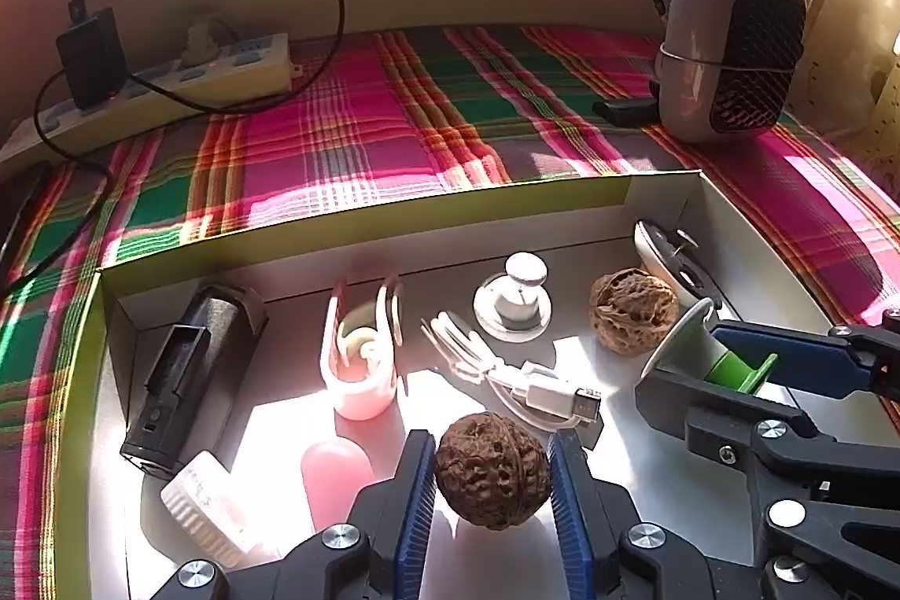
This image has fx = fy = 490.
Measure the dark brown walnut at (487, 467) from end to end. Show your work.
Physical span ≈ 2.9 cm
Opposite edges: (447, 430), (534, 512)
Span in pixels = sqrt((534 - 447)^2 + (512 - 430)^2) = 120 px
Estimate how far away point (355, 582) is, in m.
0.072
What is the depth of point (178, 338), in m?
0.128
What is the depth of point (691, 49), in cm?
23.1
